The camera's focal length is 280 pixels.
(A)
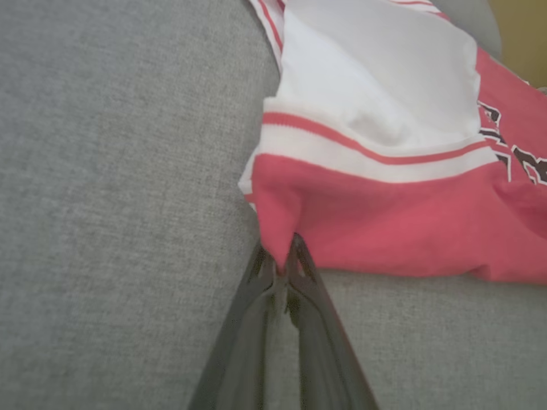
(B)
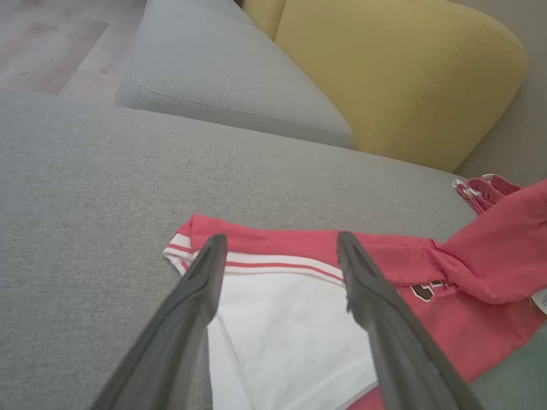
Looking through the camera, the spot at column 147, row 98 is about 536 mm away.
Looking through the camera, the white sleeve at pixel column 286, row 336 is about 180 mm away.
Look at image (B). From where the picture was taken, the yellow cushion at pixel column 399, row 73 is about 681 mm away.
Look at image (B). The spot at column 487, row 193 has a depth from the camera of 480 mm.
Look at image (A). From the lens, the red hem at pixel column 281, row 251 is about 88 mm away.
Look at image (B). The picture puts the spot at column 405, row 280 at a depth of 267 mm.
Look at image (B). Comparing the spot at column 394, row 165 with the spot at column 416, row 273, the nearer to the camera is the spot at column 416, row 273.
